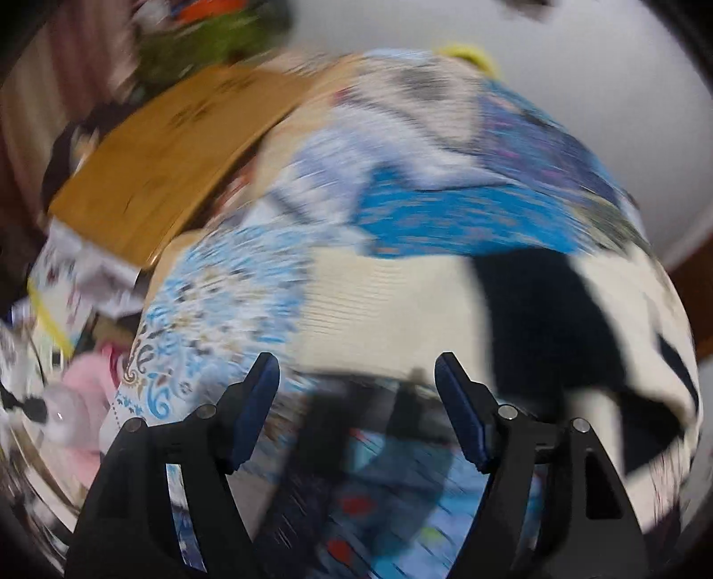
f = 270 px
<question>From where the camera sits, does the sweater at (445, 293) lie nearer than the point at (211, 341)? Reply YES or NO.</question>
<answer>NO</answer>
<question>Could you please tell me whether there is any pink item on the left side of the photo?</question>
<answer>Yes, there is a pink item on the left side.</answer>
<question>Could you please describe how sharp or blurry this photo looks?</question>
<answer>Noticeably blurry, especially towards the right</answer>
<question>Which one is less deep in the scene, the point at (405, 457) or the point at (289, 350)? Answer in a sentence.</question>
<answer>That's the point at (405, 457).</answer>
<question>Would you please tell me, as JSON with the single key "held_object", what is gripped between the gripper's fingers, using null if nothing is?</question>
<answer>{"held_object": null}</answer>
